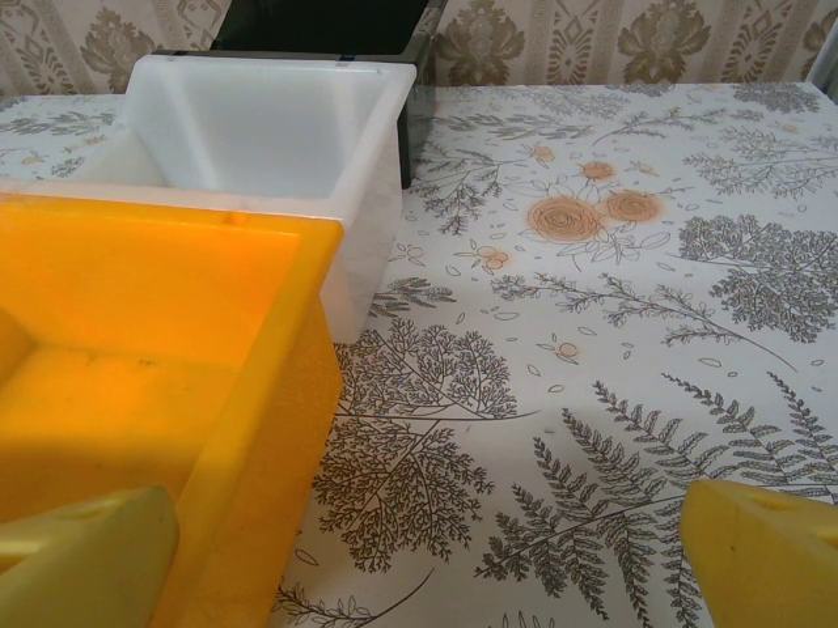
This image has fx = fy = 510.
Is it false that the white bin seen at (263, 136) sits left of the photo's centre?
No.
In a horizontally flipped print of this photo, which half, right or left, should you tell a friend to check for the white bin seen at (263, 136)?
Right.
